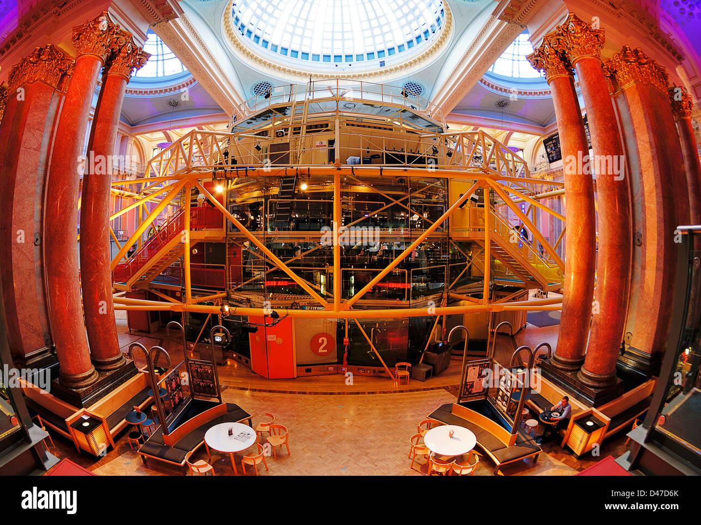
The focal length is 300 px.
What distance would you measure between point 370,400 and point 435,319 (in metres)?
4.52

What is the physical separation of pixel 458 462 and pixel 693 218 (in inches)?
371

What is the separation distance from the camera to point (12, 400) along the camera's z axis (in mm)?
2922

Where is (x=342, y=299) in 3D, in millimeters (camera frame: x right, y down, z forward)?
(-311, 1417, 11171)

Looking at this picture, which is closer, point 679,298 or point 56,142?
point 679,298

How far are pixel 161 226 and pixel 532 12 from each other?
52.4 ft

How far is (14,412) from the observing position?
3025 millimetres

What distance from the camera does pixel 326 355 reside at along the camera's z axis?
11.8 m

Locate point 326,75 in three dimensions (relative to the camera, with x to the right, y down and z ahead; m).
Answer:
(-1.65, -12.81, 20.27)

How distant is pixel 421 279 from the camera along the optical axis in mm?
11706

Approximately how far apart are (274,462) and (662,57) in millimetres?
14872

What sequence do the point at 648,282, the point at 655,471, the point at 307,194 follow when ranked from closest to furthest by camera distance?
the point at 655,471 < the point at 648,282 < the point at 307,194

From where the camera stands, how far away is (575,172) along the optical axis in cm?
742

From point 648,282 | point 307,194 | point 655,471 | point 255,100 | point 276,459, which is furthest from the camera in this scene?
point 255,100

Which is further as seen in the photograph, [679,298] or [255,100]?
[255,100]

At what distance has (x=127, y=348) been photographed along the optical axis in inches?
543

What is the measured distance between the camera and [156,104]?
20.9 metres

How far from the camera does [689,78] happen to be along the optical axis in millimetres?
8848

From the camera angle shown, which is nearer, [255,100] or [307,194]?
[307,194]

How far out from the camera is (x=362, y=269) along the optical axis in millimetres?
11118

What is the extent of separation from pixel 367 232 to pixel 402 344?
4.65 m

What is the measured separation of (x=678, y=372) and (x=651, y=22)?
1048 centimetres
